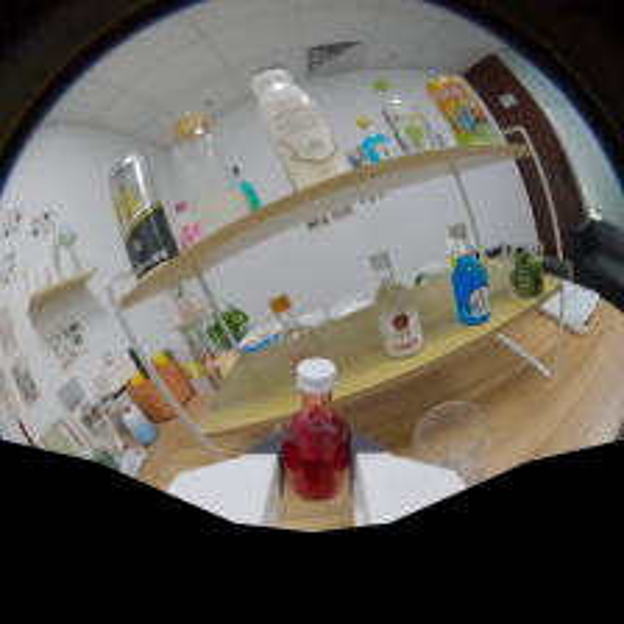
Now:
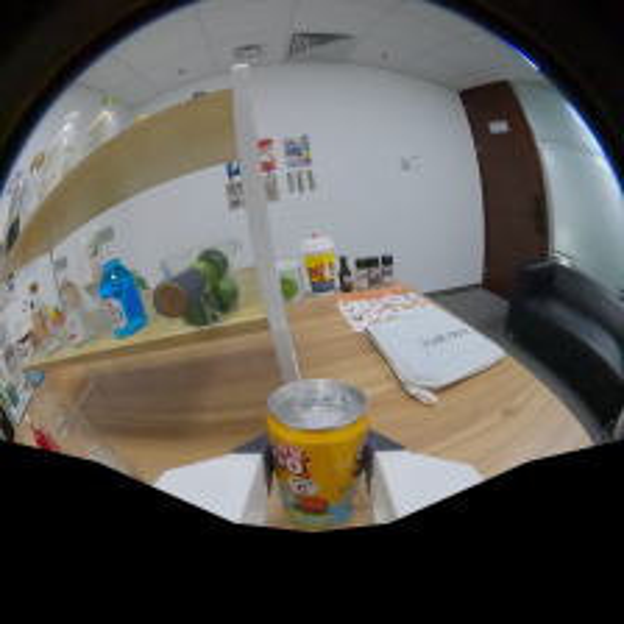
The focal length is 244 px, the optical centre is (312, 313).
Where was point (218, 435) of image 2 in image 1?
[495, 400]
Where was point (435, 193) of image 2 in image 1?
[484, 177]
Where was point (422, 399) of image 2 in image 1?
[580, 332]
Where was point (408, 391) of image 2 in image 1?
[572, 330]
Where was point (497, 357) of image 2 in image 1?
[597, 299]
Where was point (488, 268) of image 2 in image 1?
[543, 236]
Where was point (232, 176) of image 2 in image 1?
hidden
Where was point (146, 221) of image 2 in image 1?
hidden
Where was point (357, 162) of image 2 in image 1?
hidden
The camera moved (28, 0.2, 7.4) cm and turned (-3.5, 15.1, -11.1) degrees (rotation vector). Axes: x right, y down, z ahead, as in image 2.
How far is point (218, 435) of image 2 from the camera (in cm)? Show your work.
Match in image 1: (495, 400)
Lens distortion: too large to triangulate
Depth by eye: about 25.7 cm
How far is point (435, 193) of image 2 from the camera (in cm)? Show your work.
Match in image 1: (484, 177)
Lens distortion: too large to triangulate
Depth by eye: about 192.6 cm
